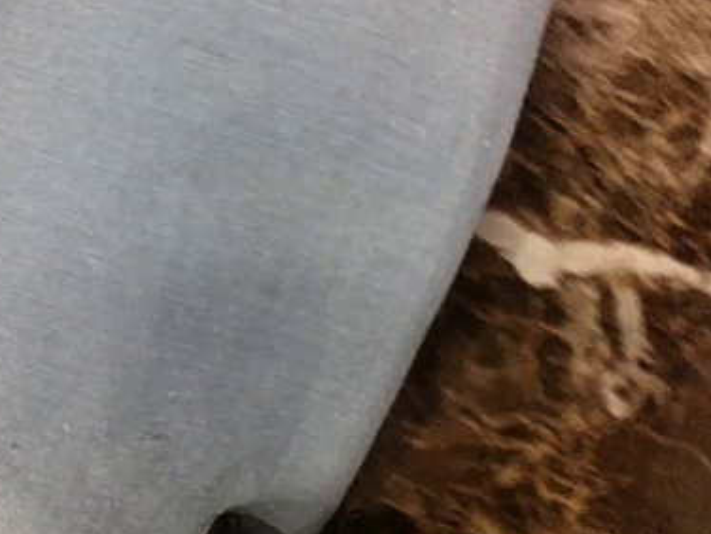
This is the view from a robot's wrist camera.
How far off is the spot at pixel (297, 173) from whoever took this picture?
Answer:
roughly 8.4 cm
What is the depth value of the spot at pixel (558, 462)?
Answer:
roughly 9.7 cm
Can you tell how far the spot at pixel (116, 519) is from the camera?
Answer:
roughly 8.6 cm
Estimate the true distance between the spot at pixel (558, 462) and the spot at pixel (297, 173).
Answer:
roughly 6.0 cm
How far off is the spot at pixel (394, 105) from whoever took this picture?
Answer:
roughly 8.4 cm
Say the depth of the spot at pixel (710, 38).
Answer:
roughly 9.1 cm
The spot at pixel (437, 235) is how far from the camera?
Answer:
roughly 8.6 cm
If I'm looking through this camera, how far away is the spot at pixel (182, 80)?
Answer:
roughly 8.2 cm
